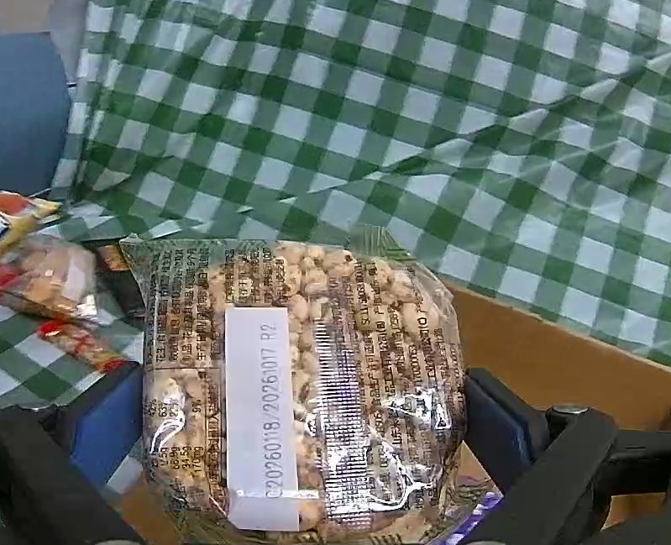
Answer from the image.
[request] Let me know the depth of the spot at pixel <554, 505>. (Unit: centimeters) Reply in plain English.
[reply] Roughly 7.0cm.
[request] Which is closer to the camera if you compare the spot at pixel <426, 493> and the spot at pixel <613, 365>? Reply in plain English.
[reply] the spot at pixel <426, 493>
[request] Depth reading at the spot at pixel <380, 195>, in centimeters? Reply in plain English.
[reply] 58.8cm from the camera.
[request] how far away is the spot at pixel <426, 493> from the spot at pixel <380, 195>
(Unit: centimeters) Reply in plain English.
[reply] 49.2cm
